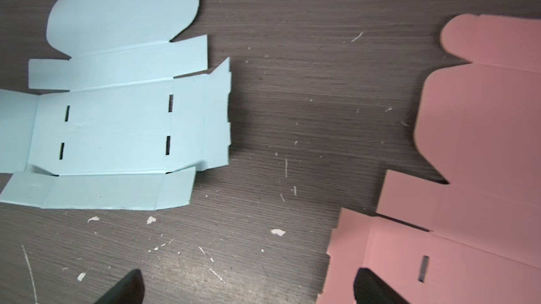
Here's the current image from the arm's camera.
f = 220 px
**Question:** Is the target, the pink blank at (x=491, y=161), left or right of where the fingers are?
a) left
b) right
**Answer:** b

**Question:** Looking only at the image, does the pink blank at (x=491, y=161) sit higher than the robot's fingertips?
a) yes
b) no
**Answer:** a

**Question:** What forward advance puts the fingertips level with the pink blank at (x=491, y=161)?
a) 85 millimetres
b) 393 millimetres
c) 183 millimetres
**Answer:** a

